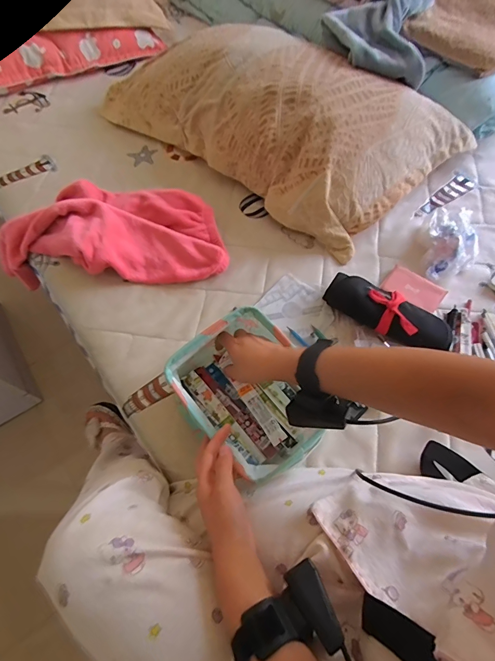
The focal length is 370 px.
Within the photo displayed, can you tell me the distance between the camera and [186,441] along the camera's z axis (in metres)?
0.558

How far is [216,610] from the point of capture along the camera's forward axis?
1.133ft

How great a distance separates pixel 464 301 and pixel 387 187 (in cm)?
25.7

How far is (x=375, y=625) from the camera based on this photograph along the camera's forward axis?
33.9 cm

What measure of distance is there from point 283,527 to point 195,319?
0.369 meters

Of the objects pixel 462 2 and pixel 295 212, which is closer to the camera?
pixel 295 212

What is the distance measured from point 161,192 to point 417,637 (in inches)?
29.28

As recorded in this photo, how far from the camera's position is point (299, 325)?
0.639 metres

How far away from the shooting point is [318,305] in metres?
0.652

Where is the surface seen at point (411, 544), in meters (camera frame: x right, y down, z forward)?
(0.168, 0.219, 0.377)

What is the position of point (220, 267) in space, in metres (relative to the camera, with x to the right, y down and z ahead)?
(-0.049, -0.115, 0.673)

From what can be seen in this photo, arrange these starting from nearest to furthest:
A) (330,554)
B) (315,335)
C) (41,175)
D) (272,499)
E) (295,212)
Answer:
(330,554) < (272,499) < (315,335) < (295,212) < (41,175)

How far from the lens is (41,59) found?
90.7 cm

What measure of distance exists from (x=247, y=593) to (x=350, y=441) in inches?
11.94

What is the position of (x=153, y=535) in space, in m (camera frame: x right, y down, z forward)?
(-0.097, 0.213, 0.381)

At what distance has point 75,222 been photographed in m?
0.672

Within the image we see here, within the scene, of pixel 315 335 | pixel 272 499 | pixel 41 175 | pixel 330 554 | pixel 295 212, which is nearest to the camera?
pixel 330 554

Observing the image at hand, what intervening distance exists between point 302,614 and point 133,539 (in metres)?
0.175

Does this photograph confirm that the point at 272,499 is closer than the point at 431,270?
Yes

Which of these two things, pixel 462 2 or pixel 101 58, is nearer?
pixel 462 2

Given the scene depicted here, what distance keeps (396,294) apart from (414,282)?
6.8 cm

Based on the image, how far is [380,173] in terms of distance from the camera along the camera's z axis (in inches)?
26.78

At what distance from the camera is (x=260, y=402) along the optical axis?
0.557 metres
